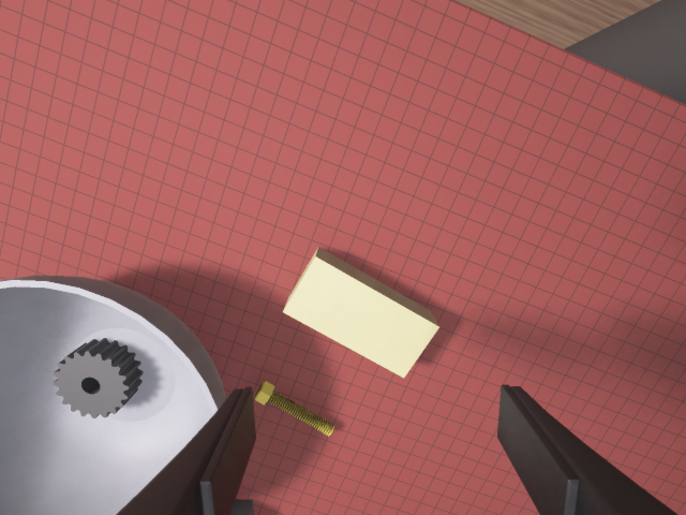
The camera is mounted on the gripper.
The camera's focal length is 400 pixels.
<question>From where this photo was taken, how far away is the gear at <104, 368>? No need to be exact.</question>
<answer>Seen from the camera, the gear at <104, 368> lies at a depth of 0.23 metres.</answer>
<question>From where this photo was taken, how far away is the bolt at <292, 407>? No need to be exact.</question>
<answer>Seen from the camera, the bolt at <292, 407> lies at a depth of 0.25 metres.</answer>
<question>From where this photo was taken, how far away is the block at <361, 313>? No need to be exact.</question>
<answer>Seen from the camera, the block at <361, 313> lies at a depth of 0.22 metres.</answer>
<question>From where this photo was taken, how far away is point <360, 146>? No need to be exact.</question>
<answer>Seen from the camera, point <360, 146> lies at a depth of 0.22 metres.</answer>
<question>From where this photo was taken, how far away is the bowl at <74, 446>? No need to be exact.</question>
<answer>Seen from the camera, the bowl at <74, 446> lies at a depth of 0.25 metres.</answer>
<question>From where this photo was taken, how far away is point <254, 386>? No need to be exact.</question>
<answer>Seen from the camera, point <254, 386> lies at a depth of 0.25 metres.</answer>
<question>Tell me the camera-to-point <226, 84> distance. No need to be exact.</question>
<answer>Measured from the camera, point <226, 84> is 0.21 metres away.</answer>
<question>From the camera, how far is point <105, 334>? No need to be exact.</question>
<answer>Point <105, 334> sits 0.24 metres from the camera.</answer>
